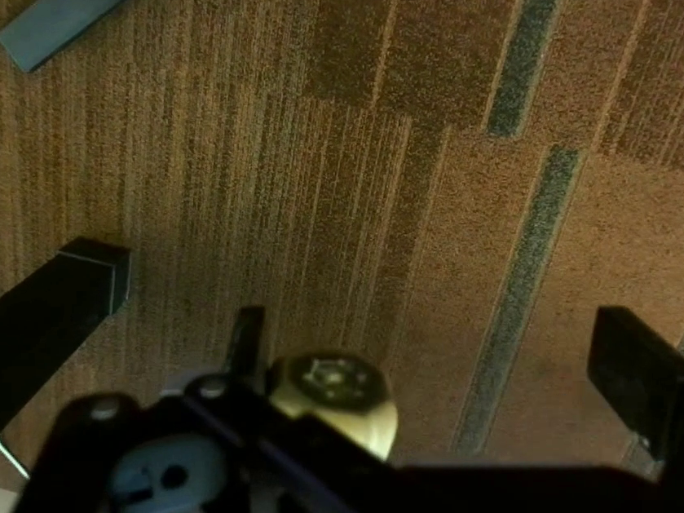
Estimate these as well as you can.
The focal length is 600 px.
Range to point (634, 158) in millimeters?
976 millimetres
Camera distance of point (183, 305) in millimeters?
1140 millimetres
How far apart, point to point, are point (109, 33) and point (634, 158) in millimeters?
864 millimetres
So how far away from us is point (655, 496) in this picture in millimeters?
83 millimetres
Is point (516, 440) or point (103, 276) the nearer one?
point (103, 276)
